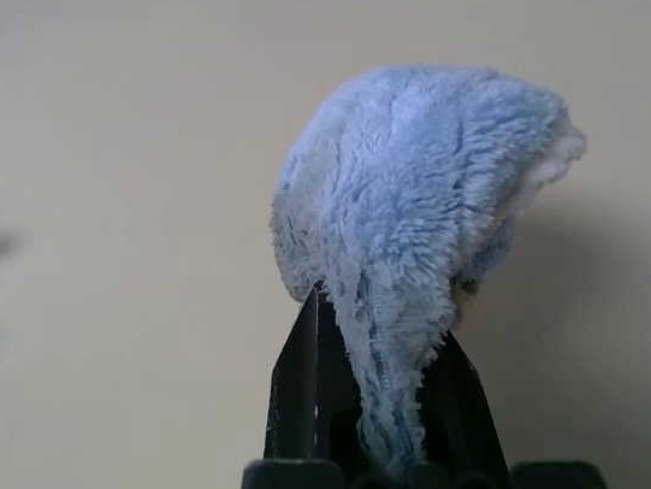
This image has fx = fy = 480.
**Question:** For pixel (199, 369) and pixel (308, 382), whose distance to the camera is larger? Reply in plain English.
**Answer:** My answer is pixel (199, 369).

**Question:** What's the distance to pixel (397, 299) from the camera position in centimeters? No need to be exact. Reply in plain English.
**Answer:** Roughly 8 cm.

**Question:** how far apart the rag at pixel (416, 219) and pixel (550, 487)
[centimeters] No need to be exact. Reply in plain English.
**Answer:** That's roughly 5 cm.

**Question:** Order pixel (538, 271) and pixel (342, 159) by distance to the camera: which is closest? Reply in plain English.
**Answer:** Going with pixel (342, 159).

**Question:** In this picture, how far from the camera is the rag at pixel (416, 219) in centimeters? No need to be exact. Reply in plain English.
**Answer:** It's 8 cm away.

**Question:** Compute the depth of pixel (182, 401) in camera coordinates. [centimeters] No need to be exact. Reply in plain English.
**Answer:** Approximately 26 cm.

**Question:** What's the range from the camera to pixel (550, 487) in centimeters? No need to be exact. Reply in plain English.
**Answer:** It's roughly 6 cm from the lens.

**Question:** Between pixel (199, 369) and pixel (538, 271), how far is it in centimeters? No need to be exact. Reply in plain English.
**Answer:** Approximately 19 cm.

